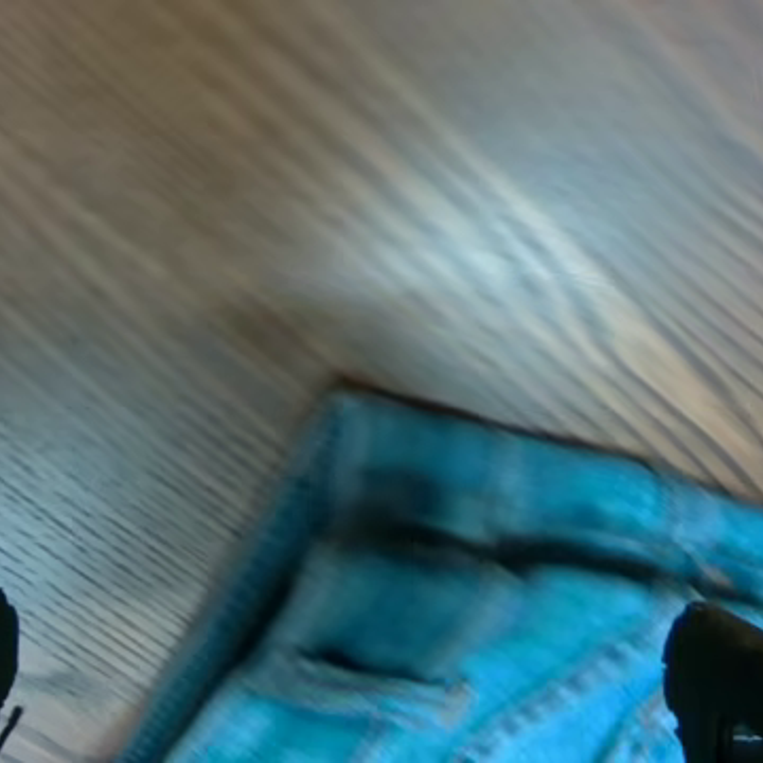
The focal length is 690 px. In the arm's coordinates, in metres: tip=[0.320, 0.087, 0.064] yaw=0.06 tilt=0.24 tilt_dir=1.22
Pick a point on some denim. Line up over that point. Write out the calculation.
Denim: at (473, 564)
Spot straight below the gripper: (314, 451)
Error right in the image: about 0.041 m
Error up in the image: about -0.032 m
Image right, in the arm's axes = (cos(yaw), sin(yaw)) = (cos(0.06), sin(0.06)) = (0.998, 0.060)
Image up, in the arm's axes = (-sin(yaw), cos(yaw)) = (-0.060, 0.998)
Move = error right * image right + error up * image up = 0.041 * (0.998, 0.060) + (-0.032) * (-0.060, 0.998) = (0.043, -0.029) m
New position = tip + move = (0.320, 0.087) + (0.043, -0.029) = (0.363, 0.058) m
Length of the move = sqrt(0.043^2 + (-0.029)^2) = 0.052 m
Lined up to begin with (within 0.02 m)? 0.052 >= 0.02, so no
